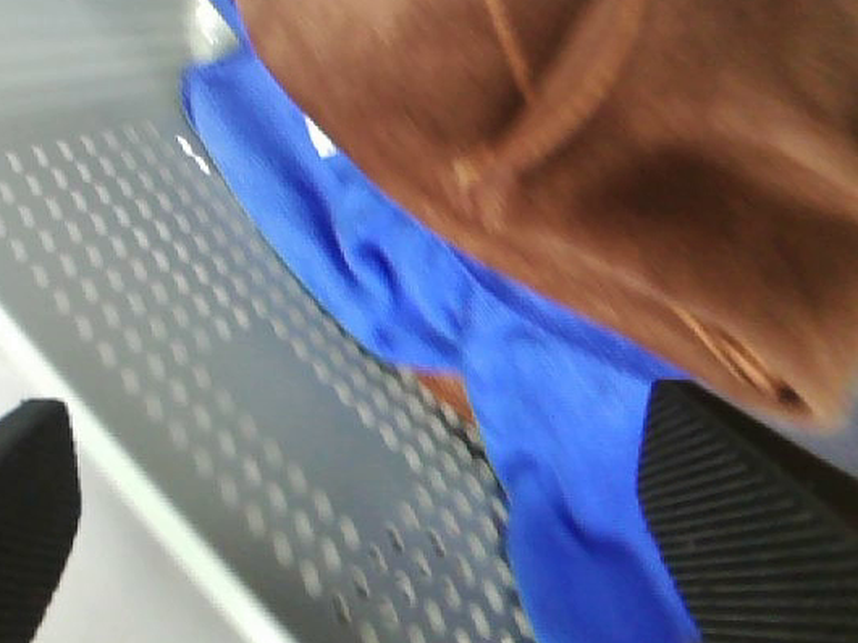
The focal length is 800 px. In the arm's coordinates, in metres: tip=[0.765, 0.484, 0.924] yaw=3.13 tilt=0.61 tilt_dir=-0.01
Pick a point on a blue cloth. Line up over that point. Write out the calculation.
Blue cloth: at (559, 386)
Where the gripper would land: (554, 270)
Gap right in the image ≈ -0.005 m
Gap up in the image ≈ -0.050 m
Image right, in the arm's axes = (cos(yaw), sin(yaw)) = (cos(3.13), sin(3.13)) = (-1.000, 0.012)
Image up, in the arm's axes = (-sin(yaw), cos(yaw)) = (-0.012, -1.000)
Move = gap right × image right + gap up × image up = -0.005 × (-1.000, 0.012) + (-0.050) × (-0.012, -1.000) = (0.006, 0.050) m
Goal = tip + move = (0.765, 0.484) + (0.006, 0.050) = (0.771, 0.534) m
Distance to move = √(0.006² + 0.050²) = 0.050 m
Already lined up (within 0.02 m)? 0.050 ≥ 0.02, so no
